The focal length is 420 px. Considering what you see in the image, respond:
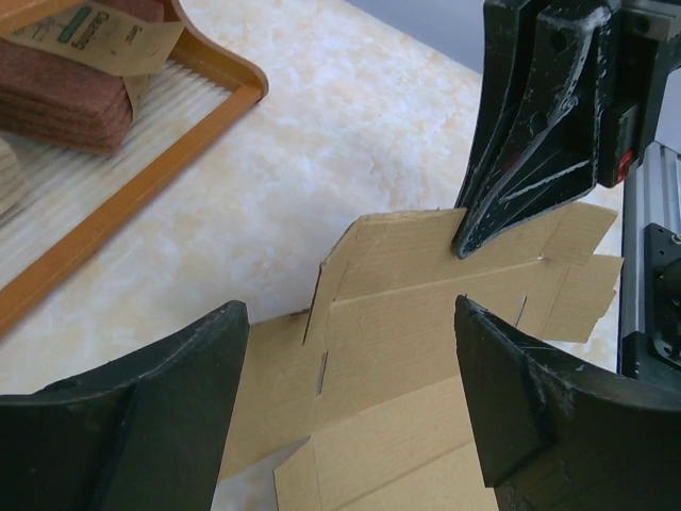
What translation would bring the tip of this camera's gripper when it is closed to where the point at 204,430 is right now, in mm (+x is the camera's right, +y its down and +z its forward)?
(-37, 26, -43)

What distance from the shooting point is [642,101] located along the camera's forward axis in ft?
0.570

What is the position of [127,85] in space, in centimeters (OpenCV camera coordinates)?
(-17.6, -13.7, 33.1)

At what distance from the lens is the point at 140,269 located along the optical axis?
0.320m

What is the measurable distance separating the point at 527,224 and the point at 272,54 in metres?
0.397

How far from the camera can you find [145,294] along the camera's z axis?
311 mm

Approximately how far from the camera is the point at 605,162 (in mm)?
199

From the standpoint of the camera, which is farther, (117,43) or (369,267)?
(117,43)

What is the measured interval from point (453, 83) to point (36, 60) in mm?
486

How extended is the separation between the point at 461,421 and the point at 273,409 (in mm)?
166

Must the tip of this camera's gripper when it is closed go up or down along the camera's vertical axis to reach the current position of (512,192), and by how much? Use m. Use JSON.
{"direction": "up", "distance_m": 0.051}

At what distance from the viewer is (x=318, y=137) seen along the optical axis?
0.453m

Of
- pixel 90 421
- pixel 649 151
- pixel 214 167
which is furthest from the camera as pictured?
pixel 649 151

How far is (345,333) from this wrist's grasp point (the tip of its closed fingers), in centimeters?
7.3

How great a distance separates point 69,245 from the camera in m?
0.290

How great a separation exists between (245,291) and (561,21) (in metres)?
0.270

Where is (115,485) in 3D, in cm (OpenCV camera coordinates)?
(-3.9, 3.9, 7.0)

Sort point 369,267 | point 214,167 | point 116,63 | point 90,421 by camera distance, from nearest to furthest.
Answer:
point 90,421, point 369,267, point 116,63, point 214,167

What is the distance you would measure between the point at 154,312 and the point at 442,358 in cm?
21.3

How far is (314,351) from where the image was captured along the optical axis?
0.211 m

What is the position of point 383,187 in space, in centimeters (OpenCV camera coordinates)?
(4.0, -7.2, 44.0)

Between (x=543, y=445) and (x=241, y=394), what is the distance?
5.79 inches

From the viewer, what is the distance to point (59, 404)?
2.17 inches

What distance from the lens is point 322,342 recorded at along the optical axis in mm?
211

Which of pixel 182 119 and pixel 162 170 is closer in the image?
pixel 162 170

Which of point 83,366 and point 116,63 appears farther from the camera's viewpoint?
point 116,63

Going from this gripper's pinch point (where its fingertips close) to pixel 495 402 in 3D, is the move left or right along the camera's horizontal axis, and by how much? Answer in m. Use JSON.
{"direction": "right", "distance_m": 0.037}
